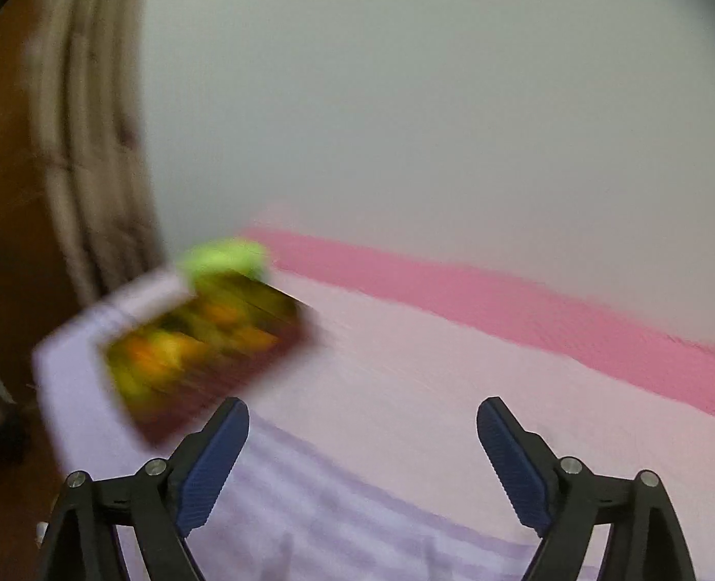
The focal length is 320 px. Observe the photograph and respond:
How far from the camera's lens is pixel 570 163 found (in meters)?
0.356

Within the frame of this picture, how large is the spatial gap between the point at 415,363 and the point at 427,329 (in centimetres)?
6.6

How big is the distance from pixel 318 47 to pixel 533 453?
65.5cm

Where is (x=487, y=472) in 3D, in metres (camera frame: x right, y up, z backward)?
(0.109, -0.150, -0.216)

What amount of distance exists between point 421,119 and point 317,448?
1.570 feet

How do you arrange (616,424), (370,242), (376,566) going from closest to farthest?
(376,566) → (616,424) → (370,242)

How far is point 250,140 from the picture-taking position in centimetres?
66.0

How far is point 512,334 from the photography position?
0.379 m

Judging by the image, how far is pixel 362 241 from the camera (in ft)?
2.042

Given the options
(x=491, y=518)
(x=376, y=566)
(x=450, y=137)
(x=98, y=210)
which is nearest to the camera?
(x=376, y=566)

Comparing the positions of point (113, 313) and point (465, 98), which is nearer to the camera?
point (465, 98)

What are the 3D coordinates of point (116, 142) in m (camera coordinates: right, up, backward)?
(-0.917, 0.587, -0.848)

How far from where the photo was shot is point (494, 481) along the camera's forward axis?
0.207m

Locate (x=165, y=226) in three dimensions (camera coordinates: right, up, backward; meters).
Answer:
(-0.757, 0.268, -1.075)

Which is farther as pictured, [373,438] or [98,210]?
[98,210]

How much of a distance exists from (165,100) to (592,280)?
4.042 ft

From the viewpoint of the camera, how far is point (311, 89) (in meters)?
0.519

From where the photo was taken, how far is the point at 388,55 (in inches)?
16.49

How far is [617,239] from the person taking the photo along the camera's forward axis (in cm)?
35.4

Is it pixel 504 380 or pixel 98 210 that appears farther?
pixel 98 210

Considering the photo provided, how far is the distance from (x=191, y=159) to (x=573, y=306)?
40.41 inches

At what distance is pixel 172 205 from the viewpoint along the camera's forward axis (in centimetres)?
98.4

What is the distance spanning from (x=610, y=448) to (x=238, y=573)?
0.345 metres
